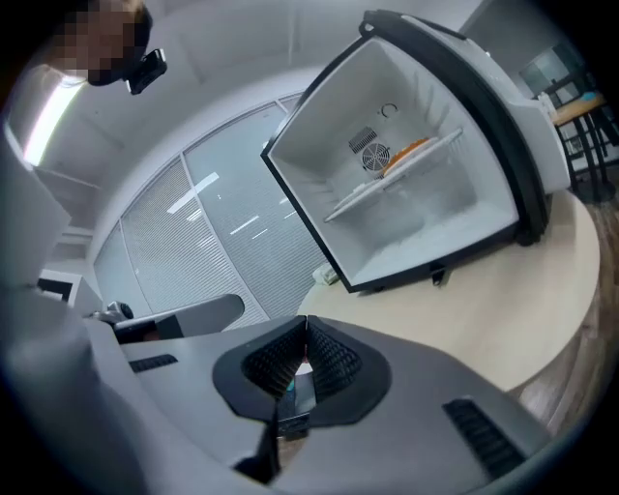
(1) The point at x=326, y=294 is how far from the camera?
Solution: Roughly 54.0 cm from the viewpoint.
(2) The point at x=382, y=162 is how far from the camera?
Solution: Roughly 37.7 cm from the viewpoint.
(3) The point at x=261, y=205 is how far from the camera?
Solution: Roughly 110.1 cm from the viewpoint.
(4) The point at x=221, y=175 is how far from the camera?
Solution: Roughly 108.9 cm from the viewpoint.
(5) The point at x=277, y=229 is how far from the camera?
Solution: Roughly 110.1 cm from the viewpoint.
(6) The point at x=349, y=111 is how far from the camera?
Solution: Roughly 31.9 cm from the viewpoint.
